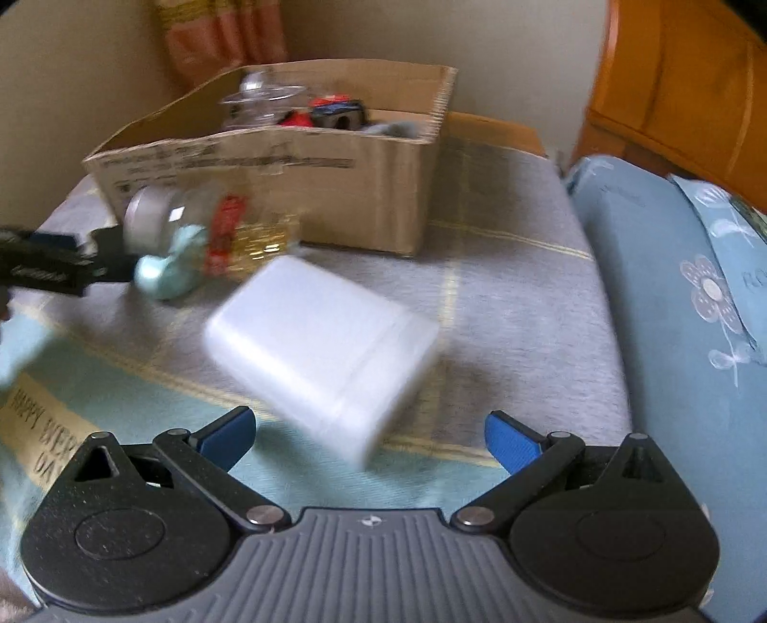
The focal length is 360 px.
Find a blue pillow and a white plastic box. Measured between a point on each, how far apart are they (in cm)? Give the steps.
Blue pillow: pixel (671, 287), depth ≈ 35.9 cm
White plastic box: pixel (321, 345), depth ≈ 12.6 cm
Offset in the image plane ≈ 42.3 cm
Depth offset = 35.9 - 12.6 = 23.3 cm
Total distance = sqrt(offset in the image plane^2 + depth offset^2) = sqrt(42.3^2 + 23.3^2) = 48.3 cm
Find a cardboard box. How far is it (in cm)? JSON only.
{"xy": [335, 191], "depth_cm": 18.2}
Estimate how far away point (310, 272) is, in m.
0.149
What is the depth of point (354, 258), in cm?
21.8
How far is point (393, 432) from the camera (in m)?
0.155
